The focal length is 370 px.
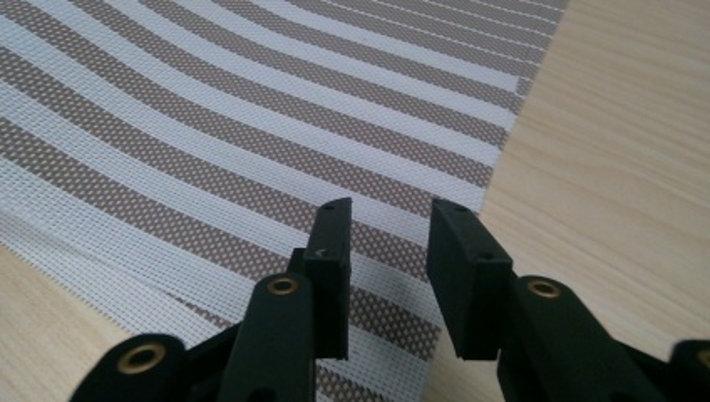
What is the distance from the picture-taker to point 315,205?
13.9 centimetres

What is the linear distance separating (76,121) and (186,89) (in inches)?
1.83

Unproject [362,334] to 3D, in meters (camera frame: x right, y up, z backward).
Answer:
(0.003, -0.043, -0.118)

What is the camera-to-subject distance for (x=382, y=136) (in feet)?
0.512

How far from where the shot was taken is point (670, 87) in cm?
17.7

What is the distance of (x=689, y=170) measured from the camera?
0.154 metres

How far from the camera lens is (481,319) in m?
0.071

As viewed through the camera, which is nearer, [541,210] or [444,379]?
[444,379]

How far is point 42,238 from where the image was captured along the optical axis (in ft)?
0.421

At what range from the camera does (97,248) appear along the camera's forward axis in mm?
127

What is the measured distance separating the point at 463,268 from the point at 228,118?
0.405 feet

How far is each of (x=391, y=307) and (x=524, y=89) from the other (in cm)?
12.3

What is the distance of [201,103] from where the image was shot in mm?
160

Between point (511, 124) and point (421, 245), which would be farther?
point (511, 124)

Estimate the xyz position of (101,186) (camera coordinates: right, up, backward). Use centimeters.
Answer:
(-9.7, 0.5, -13.9)

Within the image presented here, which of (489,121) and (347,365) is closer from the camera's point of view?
(347,365)

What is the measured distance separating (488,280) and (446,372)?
5.9cm

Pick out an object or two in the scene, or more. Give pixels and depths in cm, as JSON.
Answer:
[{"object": "mat", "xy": [252, 143], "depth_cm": 15.2}]
